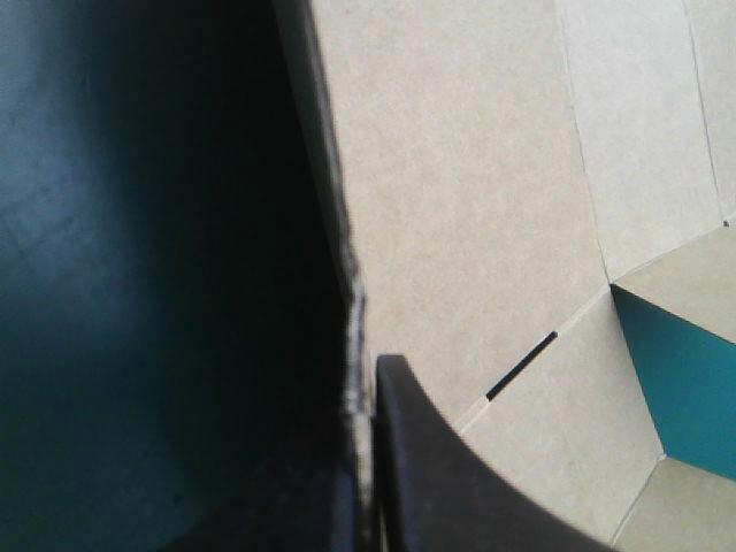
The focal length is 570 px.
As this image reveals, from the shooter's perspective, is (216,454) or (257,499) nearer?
(257,499)

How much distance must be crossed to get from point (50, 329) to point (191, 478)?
71 mm

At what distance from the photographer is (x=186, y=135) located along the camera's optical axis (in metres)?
0.209

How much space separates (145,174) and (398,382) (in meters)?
0.139

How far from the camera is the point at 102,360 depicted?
0.626 feet

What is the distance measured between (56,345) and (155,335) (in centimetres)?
3.0

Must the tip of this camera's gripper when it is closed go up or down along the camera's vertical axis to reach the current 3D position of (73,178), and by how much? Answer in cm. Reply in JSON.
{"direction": "up", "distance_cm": 5.4}

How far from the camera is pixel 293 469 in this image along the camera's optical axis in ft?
0.250

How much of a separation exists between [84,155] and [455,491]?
0.172 metres

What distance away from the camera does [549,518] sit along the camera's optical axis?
0.064 meters

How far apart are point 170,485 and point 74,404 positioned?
0.044 meters

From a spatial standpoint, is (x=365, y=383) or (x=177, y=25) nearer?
(x=365, y=383)

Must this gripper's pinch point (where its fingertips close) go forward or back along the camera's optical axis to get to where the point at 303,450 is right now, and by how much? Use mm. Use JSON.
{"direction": "back", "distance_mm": 39}

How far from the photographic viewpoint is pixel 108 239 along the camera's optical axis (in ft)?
0.636

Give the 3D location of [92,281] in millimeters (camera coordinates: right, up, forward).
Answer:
(-90, -11, 191)

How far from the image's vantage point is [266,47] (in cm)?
22.6

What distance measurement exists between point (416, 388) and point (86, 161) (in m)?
0.147

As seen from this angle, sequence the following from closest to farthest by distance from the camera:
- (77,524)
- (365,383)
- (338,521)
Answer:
(338,521)
(365,383)
(77,524)

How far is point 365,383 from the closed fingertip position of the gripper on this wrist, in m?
0.018

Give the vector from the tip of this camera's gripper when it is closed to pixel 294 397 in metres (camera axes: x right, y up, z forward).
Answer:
(-0.028, -0.027, 0.103)

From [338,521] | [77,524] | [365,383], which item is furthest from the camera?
[77,524]

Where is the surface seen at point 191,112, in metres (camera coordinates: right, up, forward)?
(-0.063, 0.050, 0.210)

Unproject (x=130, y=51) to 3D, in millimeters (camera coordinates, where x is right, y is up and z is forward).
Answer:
(-82, 69, 201)

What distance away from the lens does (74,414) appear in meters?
0.186

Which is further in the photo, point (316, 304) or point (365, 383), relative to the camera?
point (316, 304)

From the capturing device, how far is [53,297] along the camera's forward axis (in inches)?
7.28

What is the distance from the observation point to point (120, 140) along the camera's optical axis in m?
0.197
